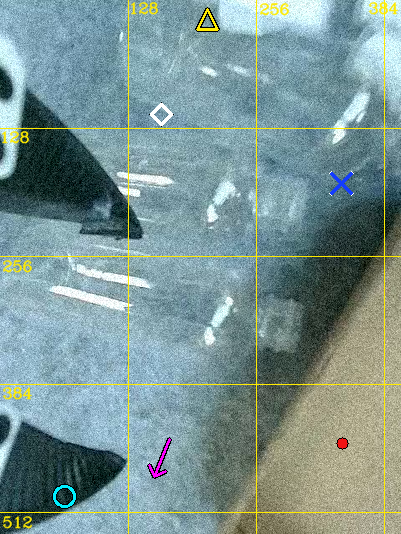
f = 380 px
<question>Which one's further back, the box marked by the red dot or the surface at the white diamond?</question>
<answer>surface at the white diamond</answer>
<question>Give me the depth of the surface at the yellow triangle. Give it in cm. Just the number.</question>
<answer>16.0</answer>
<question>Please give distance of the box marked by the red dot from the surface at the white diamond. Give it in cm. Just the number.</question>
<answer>15.1</answer>
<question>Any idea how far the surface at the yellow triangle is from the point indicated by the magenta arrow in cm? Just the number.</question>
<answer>19.7</answer>
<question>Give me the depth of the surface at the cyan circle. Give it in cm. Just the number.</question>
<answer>8.4</answer>
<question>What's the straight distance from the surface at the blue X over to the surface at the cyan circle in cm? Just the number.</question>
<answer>13.3</answer>
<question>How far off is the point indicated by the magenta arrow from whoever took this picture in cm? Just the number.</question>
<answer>16.2</answer>
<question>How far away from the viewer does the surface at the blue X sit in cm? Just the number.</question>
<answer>14.3</answer>
